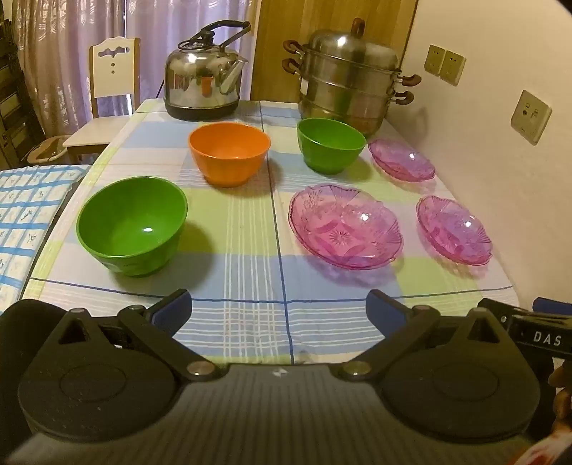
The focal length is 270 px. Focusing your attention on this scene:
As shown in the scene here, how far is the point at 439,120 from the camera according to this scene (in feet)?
2.025

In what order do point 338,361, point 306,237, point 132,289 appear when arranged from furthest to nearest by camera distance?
point 306,237
point 132,289
point 338,361

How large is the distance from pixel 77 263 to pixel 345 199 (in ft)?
1.470

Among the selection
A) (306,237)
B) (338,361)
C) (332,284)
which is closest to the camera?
(338,361)

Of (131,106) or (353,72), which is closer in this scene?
(353,72)

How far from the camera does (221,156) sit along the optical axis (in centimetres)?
52.1

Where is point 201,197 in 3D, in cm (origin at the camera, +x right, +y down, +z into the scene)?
(-13.4, -4.8, 44.8)

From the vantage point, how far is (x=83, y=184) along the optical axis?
42.6 cm

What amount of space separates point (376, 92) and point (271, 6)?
0.419 meters

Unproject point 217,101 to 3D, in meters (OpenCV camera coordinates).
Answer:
(-0.164, -0.332, 0.646)

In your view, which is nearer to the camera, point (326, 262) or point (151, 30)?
point (326, 262)

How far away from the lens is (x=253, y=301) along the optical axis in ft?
1.060

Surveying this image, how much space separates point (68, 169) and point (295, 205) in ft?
3.498

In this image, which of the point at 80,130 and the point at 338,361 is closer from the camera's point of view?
the point at 338,361

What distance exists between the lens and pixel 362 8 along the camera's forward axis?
2.000 feet

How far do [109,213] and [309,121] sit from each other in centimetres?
44.5

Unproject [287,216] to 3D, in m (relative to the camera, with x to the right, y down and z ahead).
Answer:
(0.013, -0.016, 0.443)

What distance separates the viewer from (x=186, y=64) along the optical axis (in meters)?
0.564

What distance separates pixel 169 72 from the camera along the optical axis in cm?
58.2

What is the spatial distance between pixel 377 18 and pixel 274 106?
1.578 ft

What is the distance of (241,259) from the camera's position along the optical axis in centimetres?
36.8

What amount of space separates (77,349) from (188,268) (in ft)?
0.967

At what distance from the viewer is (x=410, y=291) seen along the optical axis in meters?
0.356
